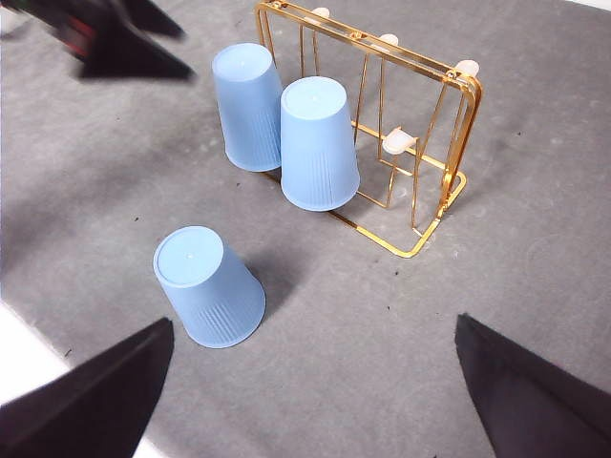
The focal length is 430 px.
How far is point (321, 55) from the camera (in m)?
0.630
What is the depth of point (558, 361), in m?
0.376
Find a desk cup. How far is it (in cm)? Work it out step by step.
Position in the image: (208, 289)
Edge pixels: (173, 306), (244, 266)
Size in pixels = √((244 - 173)² + (306 - 266)²) = 81 px
Actual size ≈ 6.7 cm
Depth = focal length · actual size / size in pixels = 430 · 6.7 / 81 = 35.6 cm
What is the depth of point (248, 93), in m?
0.396
